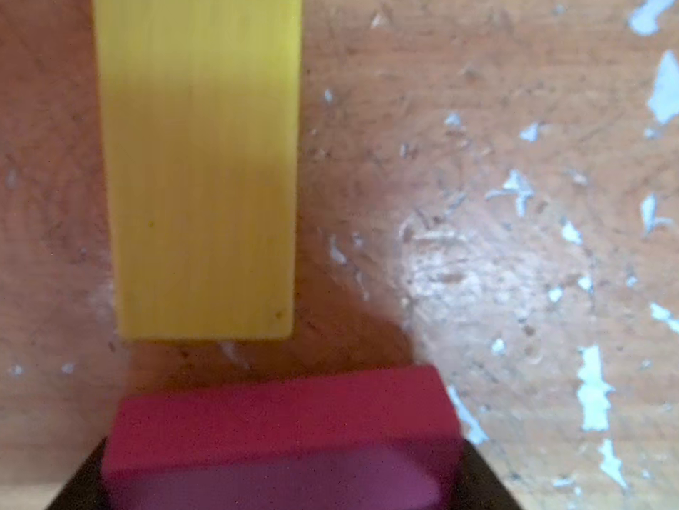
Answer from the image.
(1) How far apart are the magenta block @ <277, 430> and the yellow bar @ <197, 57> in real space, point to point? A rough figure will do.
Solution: About 6 cm.
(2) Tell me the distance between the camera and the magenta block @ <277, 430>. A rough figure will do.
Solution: About 8 cm.
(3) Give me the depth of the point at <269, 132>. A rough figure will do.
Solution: About 7 cm.
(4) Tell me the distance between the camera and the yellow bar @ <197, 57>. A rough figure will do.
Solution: About 6 cm.
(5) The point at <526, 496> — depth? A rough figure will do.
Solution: About 12 cm.
